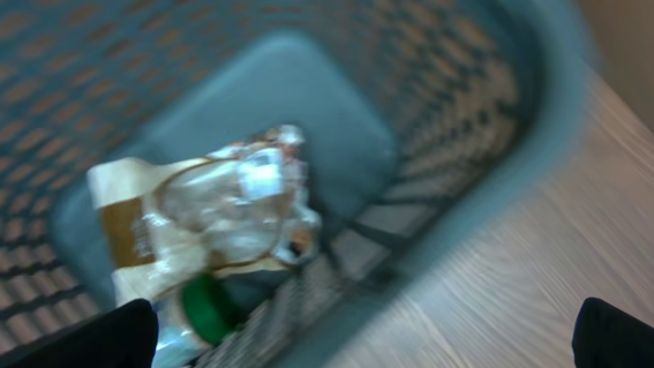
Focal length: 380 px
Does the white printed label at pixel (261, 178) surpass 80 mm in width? no
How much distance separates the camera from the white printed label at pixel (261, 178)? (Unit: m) 0.389 m
